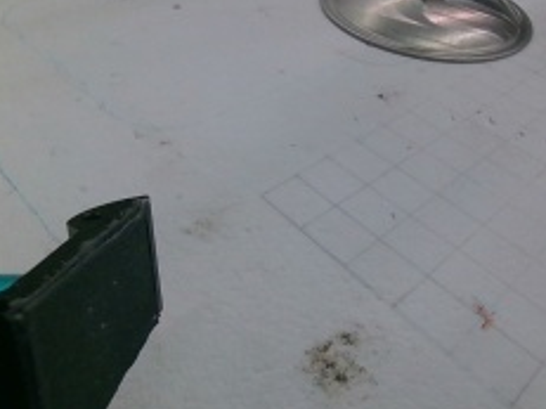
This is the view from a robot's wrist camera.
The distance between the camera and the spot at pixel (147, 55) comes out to 0.29 metres.
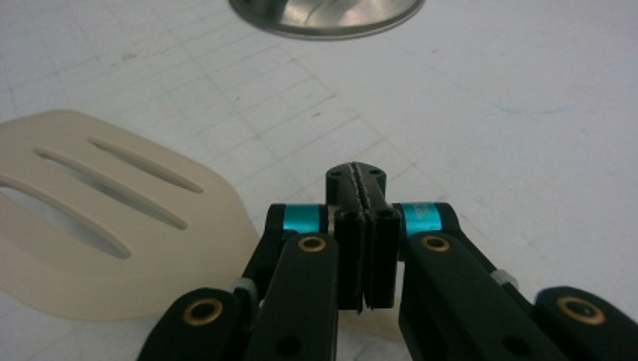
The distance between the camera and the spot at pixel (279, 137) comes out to 0.16 metres.
